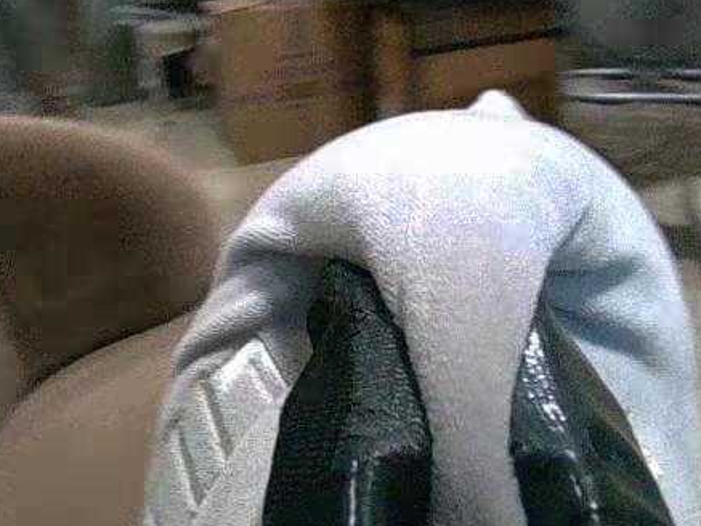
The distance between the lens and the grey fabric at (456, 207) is 7 cm.
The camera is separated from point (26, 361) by 82 cm.
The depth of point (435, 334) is 6 cm.
